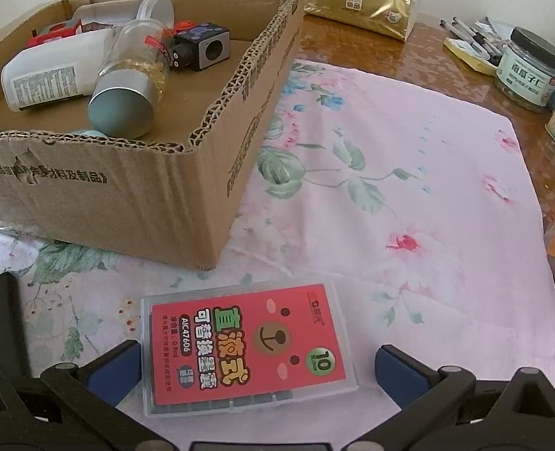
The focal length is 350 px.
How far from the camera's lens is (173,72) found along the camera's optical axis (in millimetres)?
258

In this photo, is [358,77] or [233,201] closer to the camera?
[233,201]

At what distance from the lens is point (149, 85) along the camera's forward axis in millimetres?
180

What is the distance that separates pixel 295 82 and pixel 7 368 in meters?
0.277

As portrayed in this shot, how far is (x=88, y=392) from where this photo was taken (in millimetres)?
69

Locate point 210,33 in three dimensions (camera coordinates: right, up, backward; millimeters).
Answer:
(-49, 150, -245)

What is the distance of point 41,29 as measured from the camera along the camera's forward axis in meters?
0.255

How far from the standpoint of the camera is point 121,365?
0.106m

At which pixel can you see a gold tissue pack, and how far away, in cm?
(362, 4), 35.1 cm

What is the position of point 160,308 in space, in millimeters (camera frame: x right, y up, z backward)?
(-50, -35, -145)

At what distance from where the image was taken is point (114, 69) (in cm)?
17.6

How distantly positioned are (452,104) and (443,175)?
0.106 metres

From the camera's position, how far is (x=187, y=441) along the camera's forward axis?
12.0 cm

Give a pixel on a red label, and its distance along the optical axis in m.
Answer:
(248, 347), 0.137 m

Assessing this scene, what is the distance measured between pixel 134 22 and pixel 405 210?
21.9 centimetres

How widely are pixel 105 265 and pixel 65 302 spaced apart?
29 mm

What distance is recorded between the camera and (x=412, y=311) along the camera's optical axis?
161 millimetres

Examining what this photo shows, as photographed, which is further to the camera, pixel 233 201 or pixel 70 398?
pixel 233 201

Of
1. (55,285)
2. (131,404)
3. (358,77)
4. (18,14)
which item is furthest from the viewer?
(18,14)
